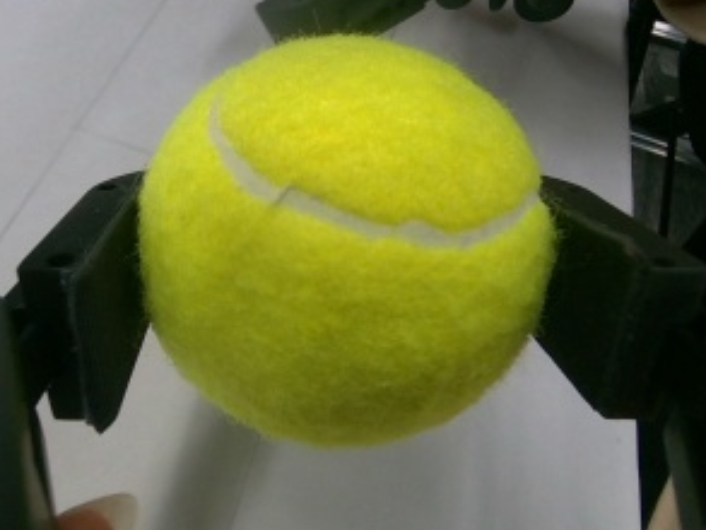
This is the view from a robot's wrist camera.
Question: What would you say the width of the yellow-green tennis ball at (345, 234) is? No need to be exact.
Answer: 7 centimeters.

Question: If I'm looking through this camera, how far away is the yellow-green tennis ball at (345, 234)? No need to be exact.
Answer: 7 centimeters.

